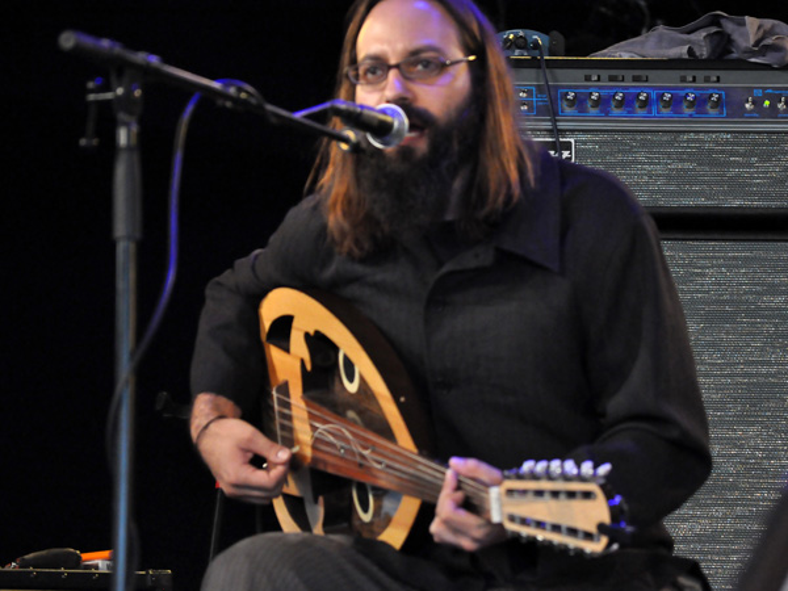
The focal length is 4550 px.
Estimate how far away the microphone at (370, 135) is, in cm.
577.5
